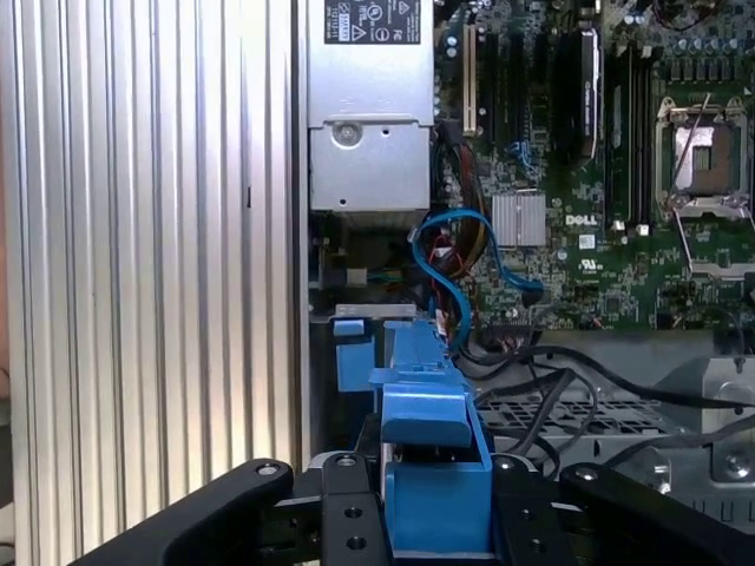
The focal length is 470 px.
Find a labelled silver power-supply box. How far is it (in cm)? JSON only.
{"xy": [371, 47], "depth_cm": 24.0}
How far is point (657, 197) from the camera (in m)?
0.39
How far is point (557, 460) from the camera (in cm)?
31.2
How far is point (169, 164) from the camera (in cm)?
39.9
